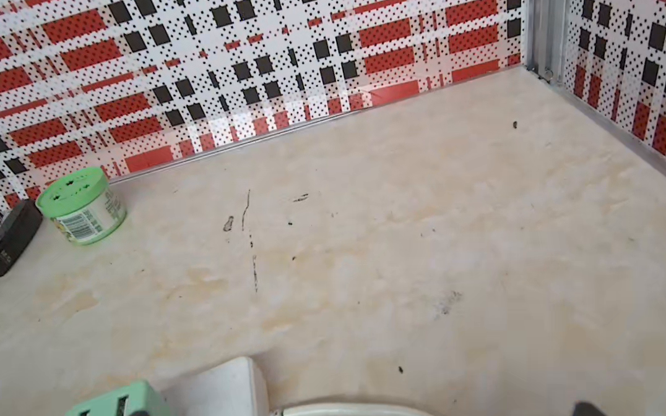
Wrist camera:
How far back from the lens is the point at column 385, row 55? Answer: About 55.4 cm from the camera.
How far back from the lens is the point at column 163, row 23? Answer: The point at column 163, row 23 sits about 51.3 cm away.
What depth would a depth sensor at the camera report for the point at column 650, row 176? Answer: Approximately 32.4 cm.
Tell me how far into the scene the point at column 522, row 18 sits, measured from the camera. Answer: Roughly 53.2 cm.
